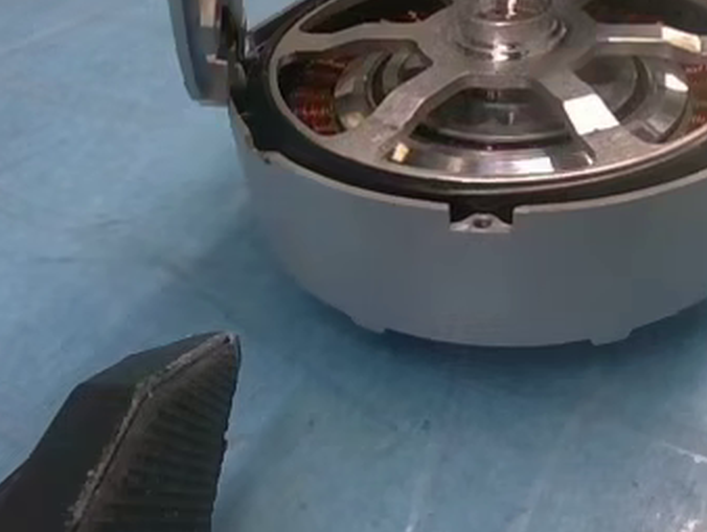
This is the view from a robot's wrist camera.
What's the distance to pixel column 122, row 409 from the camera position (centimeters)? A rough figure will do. 8
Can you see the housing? Yes.
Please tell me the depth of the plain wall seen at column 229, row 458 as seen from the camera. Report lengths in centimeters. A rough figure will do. No plain wall in view.
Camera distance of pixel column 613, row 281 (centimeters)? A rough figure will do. 11
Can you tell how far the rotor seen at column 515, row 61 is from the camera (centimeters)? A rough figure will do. 13
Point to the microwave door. Not in view.
